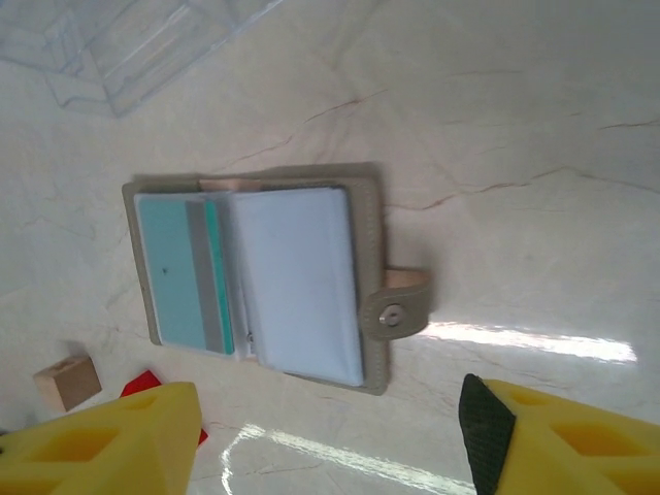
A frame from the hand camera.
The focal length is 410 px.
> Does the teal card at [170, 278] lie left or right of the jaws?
Left
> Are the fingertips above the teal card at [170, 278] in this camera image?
No
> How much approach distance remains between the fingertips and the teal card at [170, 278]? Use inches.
~5.1 in
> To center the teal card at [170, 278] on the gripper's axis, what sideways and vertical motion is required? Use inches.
Left: 3.5 in, then down: 1.7 in
